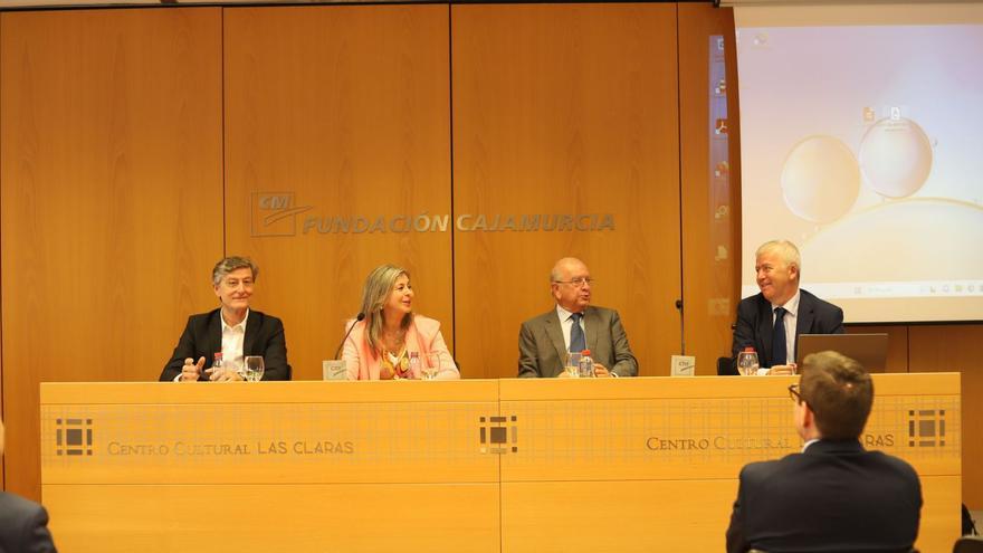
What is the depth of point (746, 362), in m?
3.92
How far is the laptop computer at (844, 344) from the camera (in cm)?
372.1
